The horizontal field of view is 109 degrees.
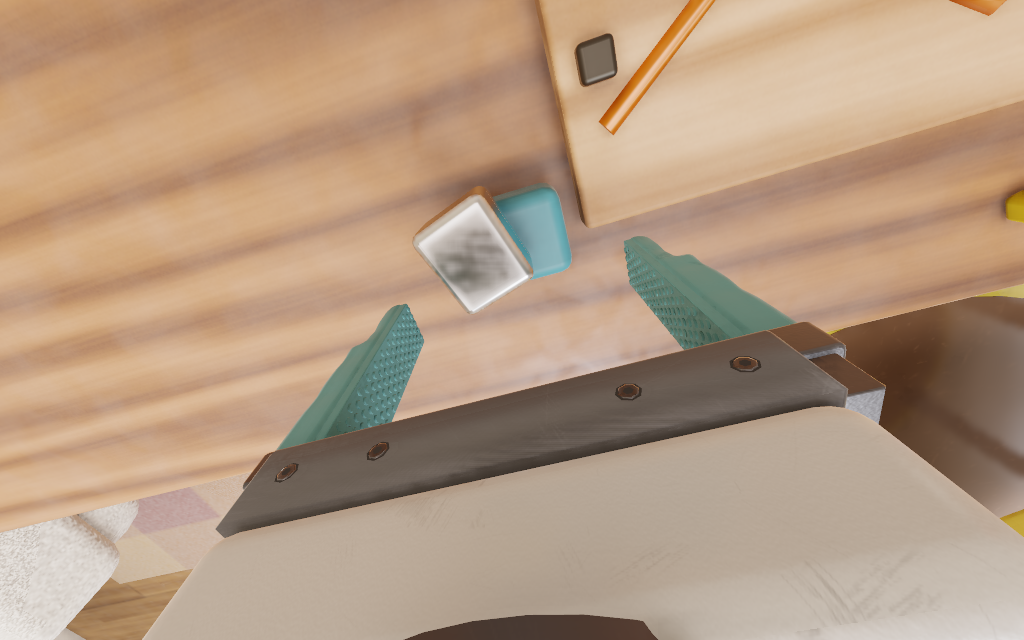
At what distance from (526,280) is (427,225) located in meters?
0.054

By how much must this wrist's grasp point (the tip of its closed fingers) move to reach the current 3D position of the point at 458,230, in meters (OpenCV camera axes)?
(-0.027, -0.028, -0.018)

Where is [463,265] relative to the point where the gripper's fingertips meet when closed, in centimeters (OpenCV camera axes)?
(-2.6, -1.3, -1.0)

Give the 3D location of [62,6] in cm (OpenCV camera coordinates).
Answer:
(-22.4, -15.6, 18.2)

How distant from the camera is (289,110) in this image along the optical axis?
20.3 centimetres

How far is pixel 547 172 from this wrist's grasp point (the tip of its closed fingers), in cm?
8.5

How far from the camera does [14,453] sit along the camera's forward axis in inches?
12.50

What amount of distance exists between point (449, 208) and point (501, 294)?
4.8 cm

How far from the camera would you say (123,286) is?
0.817 ft

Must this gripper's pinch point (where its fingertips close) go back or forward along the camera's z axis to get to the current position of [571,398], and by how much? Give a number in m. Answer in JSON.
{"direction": "back", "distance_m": 0.115}

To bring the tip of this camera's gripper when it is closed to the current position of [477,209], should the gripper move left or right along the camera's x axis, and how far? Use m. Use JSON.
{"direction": "left", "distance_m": 0.018}

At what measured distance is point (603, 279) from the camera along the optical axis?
25.1 cm

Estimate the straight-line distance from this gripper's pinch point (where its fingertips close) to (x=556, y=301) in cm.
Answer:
7.8

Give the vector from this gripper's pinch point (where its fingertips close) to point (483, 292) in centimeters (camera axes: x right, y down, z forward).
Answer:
(-1.7, -0.1, -0.3)

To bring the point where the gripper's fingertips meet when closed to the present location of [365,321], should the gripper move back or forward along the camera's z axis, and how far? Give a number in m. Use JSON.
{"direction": "forward", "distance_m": 0.078}

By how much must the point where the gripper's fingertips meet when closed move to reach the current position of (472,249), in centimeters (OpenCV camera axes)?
(-2.1, -2.0, -1.3)

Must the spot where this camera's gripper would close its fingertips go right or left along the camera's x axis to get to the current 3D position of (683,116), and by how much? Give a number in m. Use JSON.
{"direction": "right", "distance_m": 0.086}

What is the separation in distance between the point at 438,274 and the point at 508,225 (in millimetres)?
43

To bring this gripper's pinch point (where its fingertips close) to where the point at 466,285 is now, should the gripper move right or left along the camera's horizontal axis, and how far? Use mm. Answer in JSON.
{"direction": "left", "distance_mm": 25}

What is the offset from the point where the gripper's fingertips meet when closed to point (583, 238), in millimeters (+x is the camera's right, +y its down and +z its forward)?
(44, -40, 52)
